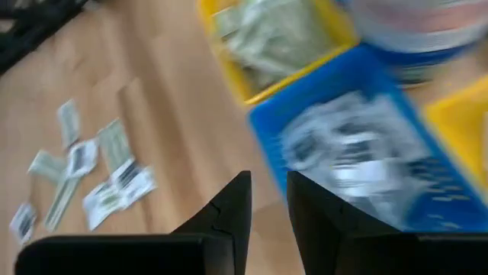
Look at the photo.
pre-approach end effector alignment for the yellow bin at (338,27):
7.0 cm to the right / 7.1 cm up
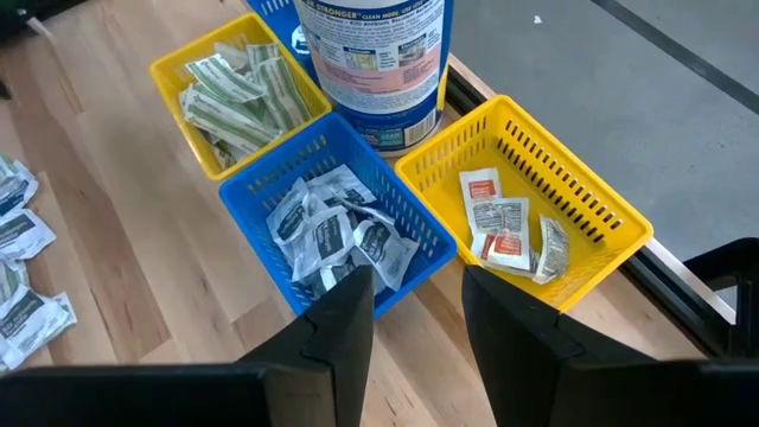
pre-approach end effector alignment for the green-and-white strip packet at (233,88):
14.0 cm to the left / 4.1 cm up
